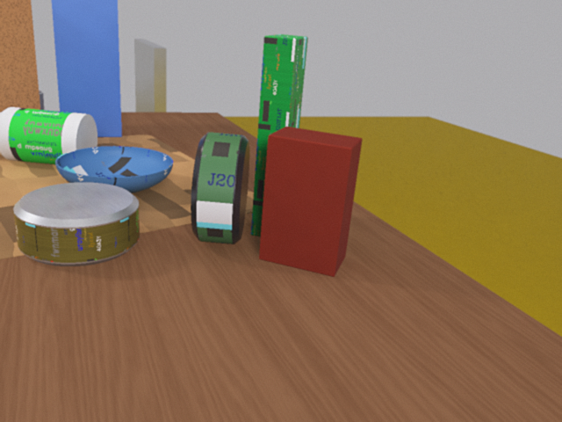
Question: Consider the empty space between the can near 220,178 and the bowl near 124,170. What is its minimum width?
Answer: 6 cm.

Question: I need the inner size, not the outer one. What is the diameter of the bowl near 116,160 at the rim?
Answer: 11 cm.

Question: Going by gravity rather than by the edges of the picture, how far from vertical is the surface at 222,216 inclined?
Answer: 9°.

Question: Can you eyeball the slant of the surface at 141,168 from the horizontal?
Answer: 34°.

